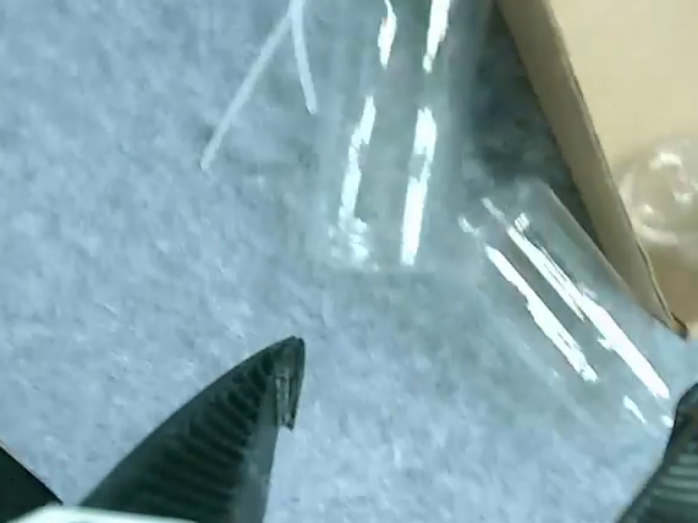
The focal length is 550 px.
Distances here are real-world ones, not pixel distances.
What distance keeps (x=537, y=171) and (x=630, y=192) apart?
0.033 meters

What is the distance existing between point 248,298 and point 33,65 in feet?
0.336

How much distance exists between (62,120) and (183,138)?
0.128ft

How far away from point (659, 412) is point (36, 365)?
0.784 ft

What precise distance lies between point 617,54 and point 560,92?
0.040 meters

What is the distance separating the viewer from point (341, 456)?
222mm

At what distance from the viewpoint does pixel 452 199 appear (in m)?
0.190

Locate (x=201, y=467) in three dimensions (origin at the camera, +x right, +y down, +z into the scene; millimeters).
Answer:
(-23, 32, 88)

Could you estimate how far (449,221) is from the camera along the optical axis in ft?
0.632

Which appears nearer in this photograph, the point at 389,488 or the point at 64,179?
the point at 64,179

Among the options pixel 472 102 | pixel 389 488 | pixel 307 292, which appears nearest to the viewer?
pixel 472 102

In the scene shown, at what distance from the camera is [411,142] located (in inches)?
7.24

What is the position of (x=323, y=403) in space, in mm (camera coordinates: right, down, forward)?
(-10, 55, 215)

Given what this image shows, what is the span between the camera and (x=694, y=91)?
179mm

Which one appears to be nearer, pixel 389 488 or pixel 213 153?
pixel 213 153

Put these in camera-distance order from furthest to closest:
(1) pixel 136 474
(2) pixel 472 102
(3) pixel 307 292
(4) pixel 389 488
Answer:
(4) pixel 389 488, (3) pixel 307 292, (2) pixel 472 102, (1) pixel 136 474

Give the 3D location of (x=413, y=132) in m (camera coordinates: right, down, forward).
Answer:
(0.022, -0.043, 0.183)

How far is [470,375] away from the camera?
211 millimetres

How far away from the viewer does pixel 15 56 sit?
0.175 meters

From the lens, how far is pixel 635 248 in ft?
0.518

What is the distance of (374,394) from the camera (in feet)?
0.701

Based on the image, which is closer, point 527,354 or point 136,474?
point 136,474

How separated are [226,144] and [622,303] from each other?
15.2 centimetres
